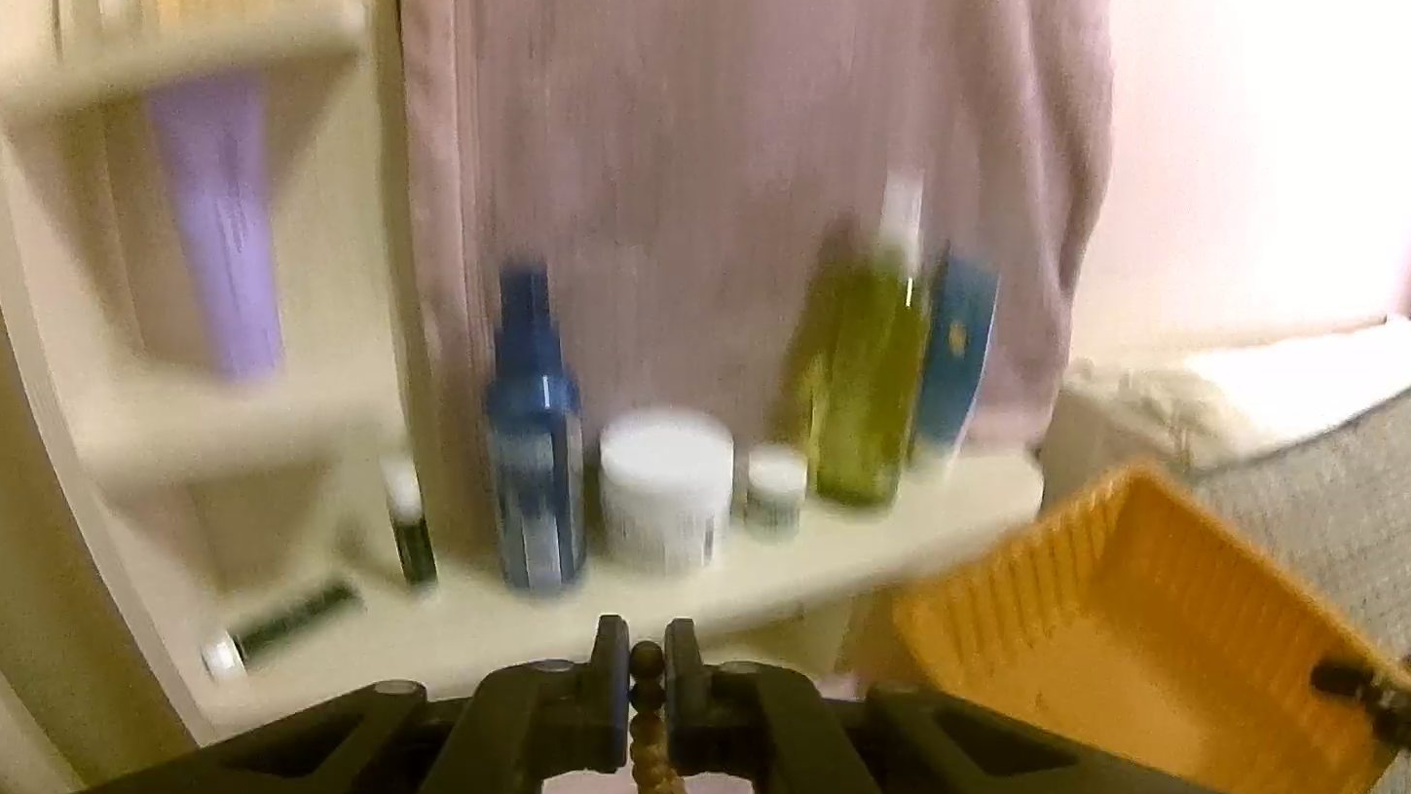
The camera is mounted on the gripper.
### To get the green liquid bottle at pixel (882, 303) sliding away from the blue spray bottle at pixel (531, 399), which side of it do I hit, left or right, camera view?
left

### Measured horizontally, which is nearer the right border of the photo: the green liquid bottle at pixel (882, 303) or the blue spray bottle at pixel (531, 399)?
the green liquid bottle

